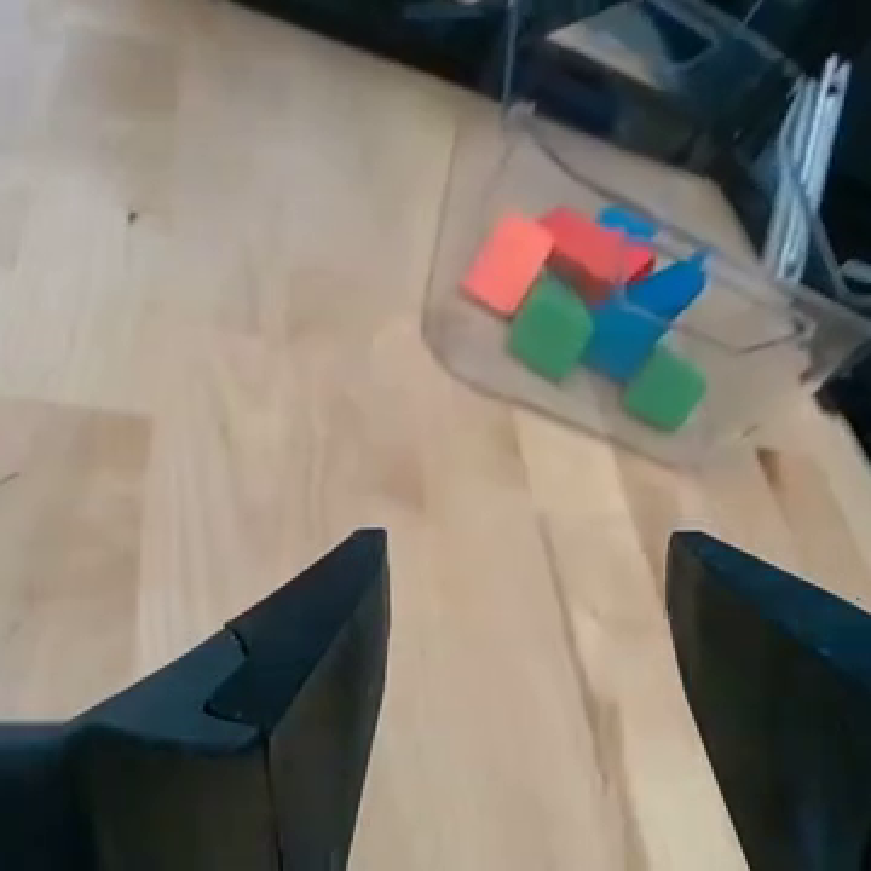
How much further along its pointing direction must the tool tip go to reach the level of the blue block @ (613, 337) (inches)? Approx. 9.2 inches.
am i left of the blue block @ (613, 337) yes
